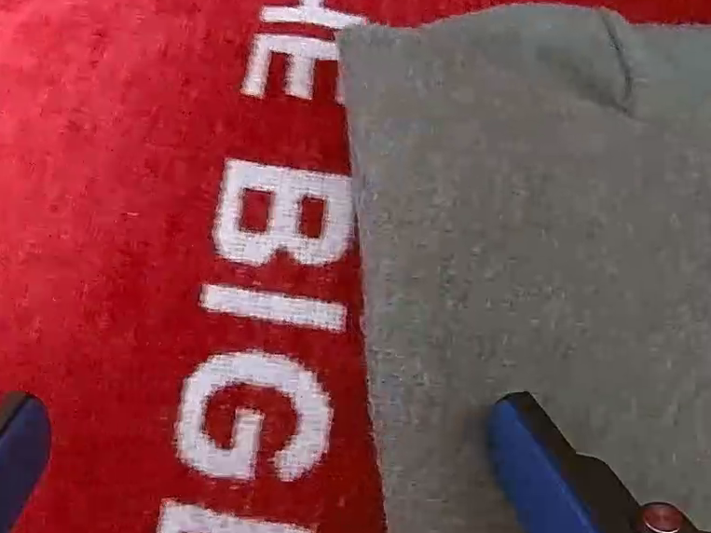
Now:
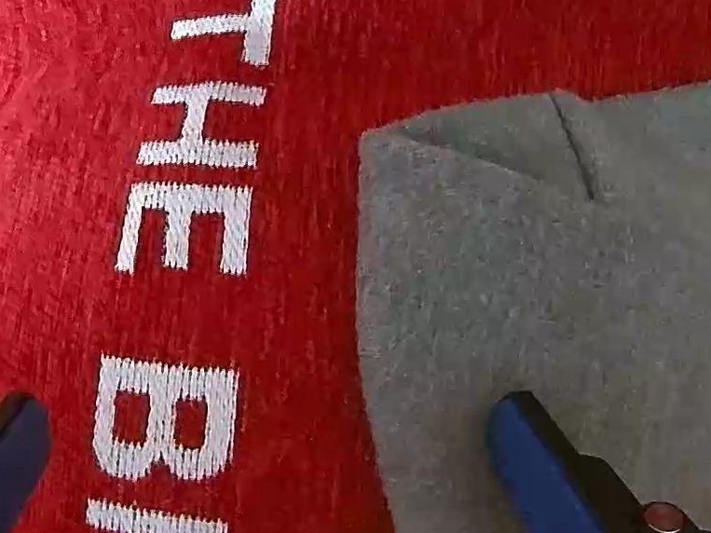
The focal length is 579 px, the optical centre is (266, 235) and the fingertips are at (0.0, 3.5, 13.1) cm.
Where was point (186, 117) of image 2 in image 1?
out of view
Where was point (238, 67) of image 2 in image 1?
out of view
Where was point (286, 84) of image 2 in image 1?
out of view
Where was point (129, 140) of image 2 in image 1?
[254, 3]
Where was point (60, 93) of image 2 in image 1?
out of view
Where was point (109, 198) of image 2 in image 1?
[236, 43]
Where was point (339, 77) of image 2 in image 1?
out of view
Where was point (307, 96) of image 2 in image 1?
out of view
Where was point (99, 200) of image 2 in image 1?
[226, 44]
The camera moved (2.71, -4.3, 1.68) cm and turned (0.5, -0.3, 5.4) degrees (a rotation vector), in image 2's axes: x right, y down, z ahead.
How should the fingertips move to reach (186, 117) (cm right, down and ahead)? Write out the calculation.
In image 1: out of view, so can't triangulate
Estimated depth ≈ 14.9 cm
Right of the camera = (x − centre x) × depth / focal length = (186 − 266) × 14.9 / 579 = -2.1 cm
Down from the camera = (y − centre y) × depth / focal length = (117 − 235) × 14.9 / 579 = -3.0 cm
Offset = (right, down, depth) − fingertips = (-2.1, -3.0, 14.9) − (0.0, 3.5, 13.1) = (-2.1, -6.5, 1.8) cm
Between the fingers? no
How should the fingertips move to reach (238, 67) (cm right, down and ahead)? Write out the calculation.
In image 1: out of view, so can't triangulate
Estimated depth ≈ 15.4 cm
Right of the camera = (x − centre x) × depth / focal length = (238 − 266) × 15.4 / 579 = -0.7 cm
Down from the camera = (y − centre y) × depth / focal length = (67 − 235) × 15.4 / 579 = -4.5 cm
Offset = (right, down, depth) − fingertips = (-0.7, -4.5, 15.4) − (0.0, 3.5, 13.1) = (-0.7, -8.0, 2.3) cm
Between the fingers? no
